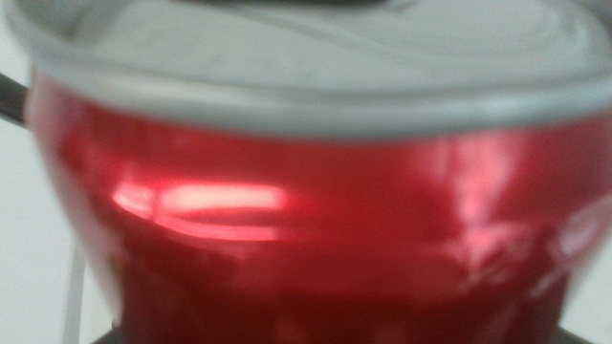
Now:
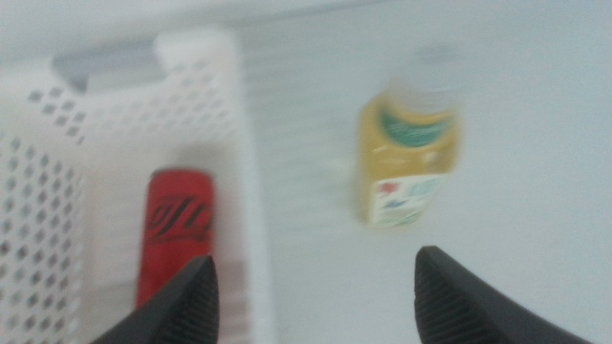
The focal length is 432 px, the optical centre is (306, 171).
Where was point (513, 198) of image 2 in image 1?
out of view
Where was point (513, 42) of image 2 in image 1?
out of view
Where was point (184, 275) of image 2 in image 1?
on the gripper
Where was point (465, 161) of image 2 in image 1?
out of view
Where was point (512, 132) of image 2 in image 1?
out of view
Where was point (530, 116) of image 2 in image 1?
out of view
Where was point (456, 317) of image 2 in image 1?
on the gripper
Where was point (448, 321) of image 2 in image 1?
on the gripper
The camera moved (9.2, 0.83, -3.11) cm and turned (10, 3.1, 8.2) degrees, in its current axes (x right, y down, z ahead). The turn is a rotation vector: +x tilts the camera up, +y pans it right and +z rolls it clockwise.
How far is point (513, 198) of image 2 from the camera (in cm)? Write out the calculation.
Same point in image 1: out of view, so can't triangulate
Depth ≈ 37.9 cm
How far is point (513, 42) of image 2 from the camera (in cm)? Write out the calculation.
Same point in image 1: out of view, so can't triangulate
Depth ≈ 44.3 cm
